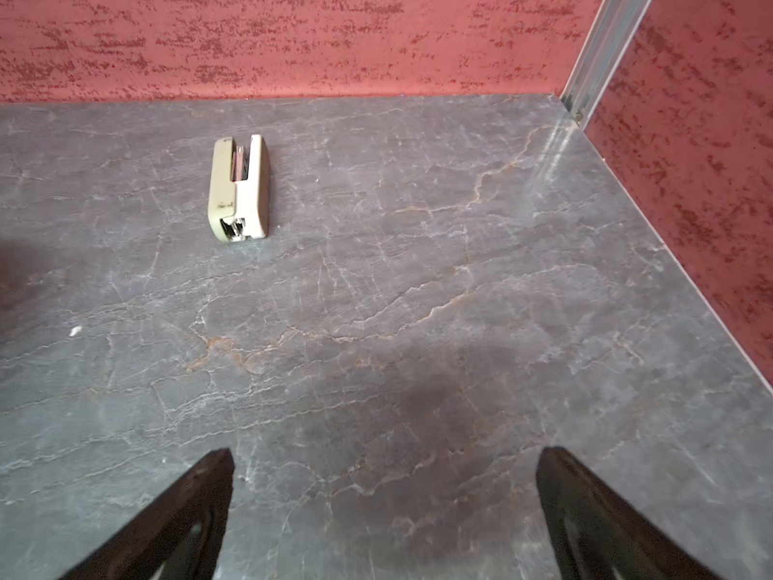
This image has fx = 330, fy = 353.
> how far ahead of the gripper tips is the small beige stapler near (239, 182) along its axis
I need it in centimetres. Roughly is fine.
20
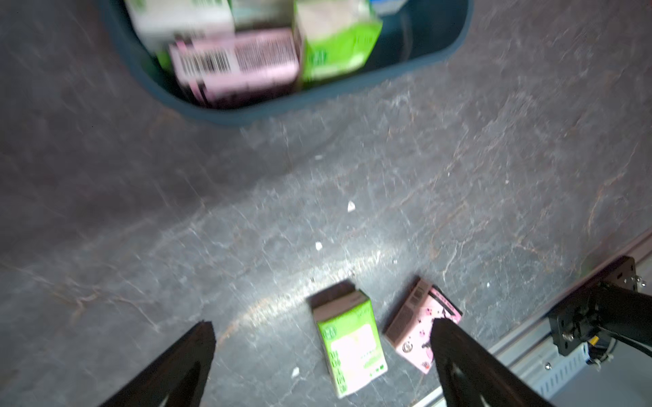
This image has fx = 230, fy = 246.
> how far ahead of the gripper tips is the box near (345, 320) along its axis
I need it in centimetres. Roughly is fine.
7
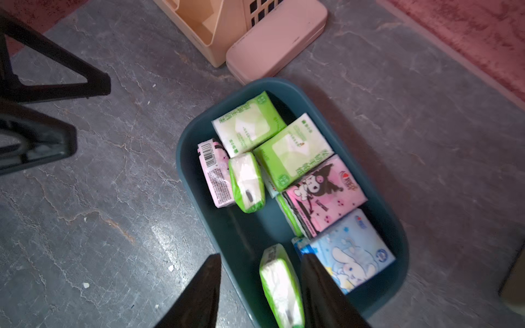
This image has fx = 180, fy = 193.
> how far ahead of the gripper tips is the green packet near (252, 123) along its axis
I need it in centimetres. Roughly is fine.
14
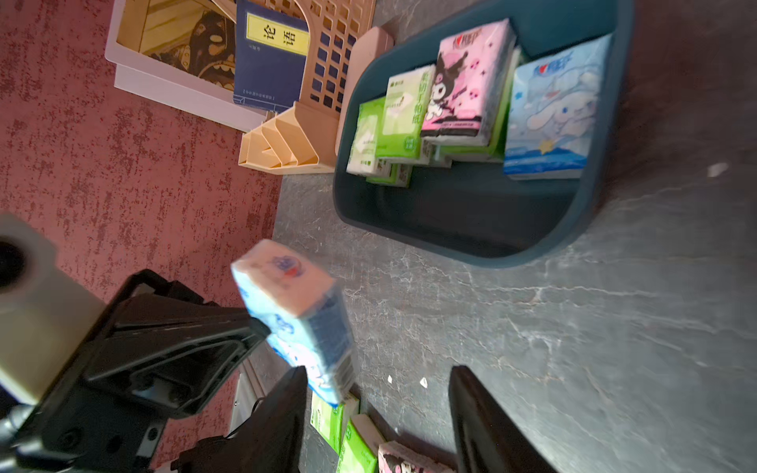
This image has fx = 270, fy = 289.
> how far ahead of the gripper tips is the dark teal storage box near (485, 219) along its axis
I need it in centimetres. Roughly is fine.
14
